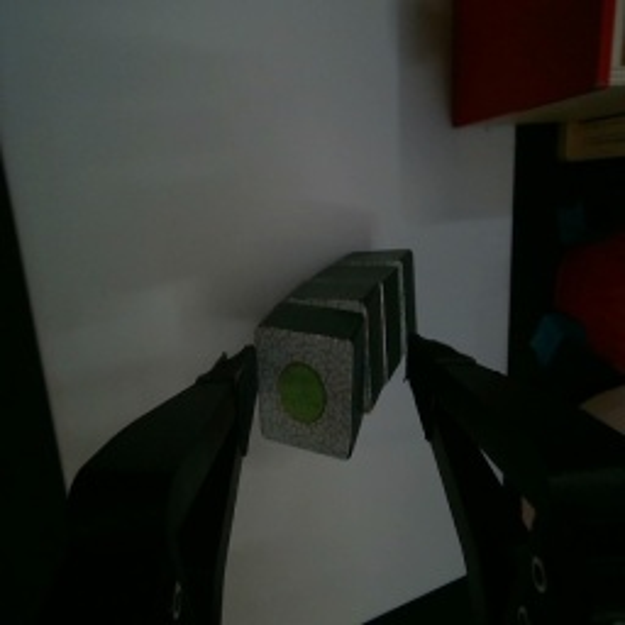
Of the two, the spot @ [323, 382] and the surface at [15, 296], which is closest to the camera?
the spot @ [323, 382]
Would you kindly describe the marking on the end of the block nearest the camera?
It has a green oval spot on a speckled grey surface.
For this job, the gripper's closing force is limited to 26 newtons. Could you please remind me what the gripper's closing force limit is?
The closing force is limited to 26 newtons.
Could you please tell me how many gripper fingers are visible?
Two fingers
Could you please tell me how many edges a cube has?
Twelve edges
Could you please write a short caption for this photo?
A robot gripper reaches around a row of dark blocks on a white surface in dim light.
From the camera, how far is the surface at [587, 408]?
approximately 30.4cm
